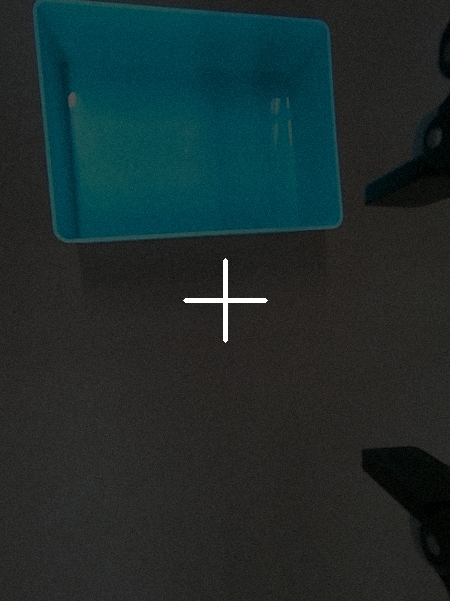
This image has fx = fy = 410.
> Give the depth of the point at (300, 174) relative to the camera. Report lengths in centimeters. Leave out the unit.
56.0
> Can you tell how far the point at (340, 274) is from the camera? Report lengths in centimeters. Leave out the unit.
59.3
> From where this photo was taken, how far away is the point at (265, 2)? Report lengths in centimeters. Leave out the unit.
55.3
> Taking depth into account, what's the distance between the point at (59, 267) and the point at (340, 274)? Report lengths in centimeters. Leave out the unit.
38.2
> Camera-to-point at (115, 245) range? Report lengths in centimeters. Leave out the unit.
52.0
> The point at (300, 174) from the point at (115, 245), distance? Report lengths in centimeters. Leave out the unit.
26.5
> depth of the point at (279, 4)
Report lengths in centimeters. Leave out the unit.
55.8
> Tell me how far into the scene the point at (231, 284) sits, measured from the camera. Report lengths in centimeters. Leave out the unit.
55.6
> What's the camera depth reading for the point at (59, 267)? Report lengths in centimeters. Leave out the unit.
50.5
